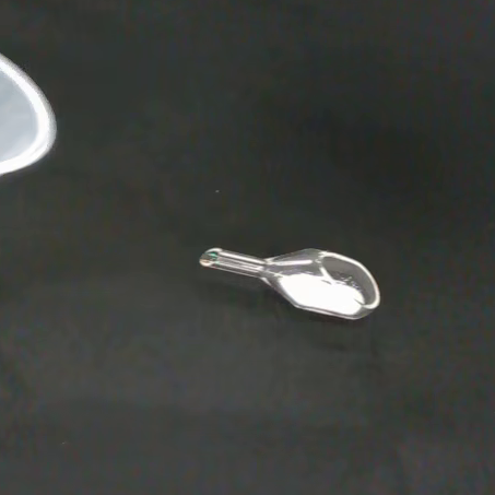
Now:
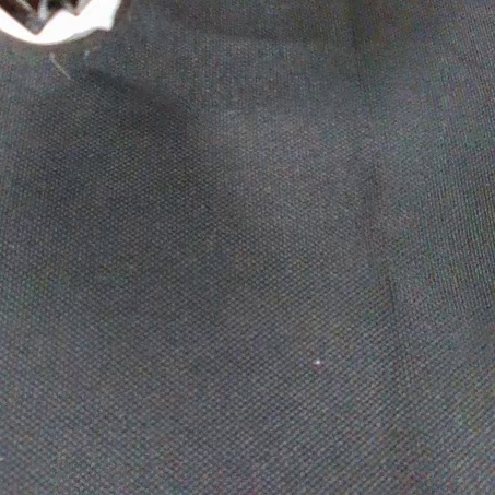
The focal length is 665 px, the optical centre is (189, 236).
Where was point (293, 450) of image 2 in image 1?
out of view
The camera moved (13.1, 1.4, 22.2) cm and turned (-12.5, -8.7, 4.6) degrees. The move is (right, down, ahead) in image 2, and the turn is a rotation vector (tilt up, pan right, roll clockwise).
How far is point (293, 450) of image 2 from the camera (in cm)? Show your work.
Match in image 1: out of view, so can't triangulate
Estimated depth ≈ 10.9 cm
